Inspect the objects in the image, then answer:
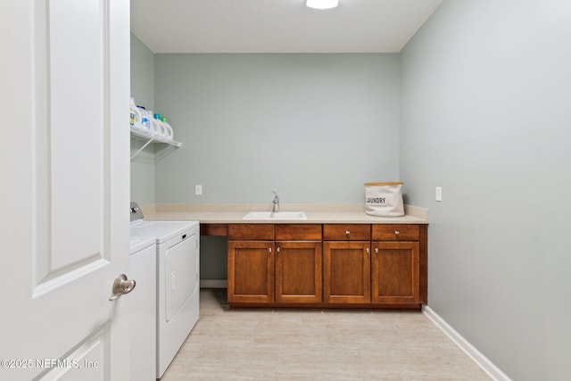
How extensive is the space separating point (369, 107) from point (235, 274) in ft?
7.10

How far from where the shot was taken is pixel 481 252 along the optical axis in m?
1.82

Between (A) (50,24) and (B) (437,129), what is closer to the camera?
(A) (50,24)

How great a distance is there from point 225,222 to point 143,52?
6.21ft

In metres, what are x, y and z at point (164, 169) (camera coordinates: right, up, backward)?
(-1.30, 0.23, -3.16)

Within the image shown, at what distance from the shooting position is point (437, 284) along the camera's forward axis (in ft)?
7.76

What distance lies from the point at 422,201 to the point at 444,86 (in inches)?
37.9

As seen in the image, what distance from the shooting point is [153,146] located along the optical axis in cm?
309

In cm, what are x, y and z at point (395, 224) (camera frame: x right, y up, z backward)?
(96, -29, -255)

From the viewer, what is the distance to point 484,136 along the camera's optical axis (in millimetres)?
1793

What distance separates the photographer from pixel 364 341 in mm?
2115

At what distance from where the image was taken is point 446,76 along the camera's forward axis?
2.21 m

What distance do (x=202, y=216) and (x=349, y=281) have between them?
4.80 feet

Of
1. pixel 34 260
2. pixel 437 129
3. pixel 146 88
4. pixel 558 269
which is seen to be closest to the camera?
pixel 34 260

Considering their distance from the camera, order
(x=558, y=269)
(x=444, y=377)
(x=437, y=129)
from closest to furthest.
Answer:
(x=558, y=269)
(x=444, y=377)
(x=437, y=129)

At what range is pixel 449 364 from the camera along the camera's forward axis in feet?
6.05

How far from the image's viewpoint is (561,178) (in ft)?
4.20

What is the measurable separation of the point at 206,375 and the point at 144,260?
808mm

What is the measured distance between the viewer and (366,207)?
299 cm

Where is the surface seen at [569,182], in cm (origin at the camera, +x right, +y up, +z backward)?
(120, 3, -124)

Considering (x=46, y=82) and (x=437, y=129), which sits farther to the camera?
(x=437, y=129)

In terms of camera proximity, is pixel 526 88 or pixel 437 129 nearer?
pixel 526 88

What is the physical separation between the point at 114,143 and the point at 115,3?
1.18ft
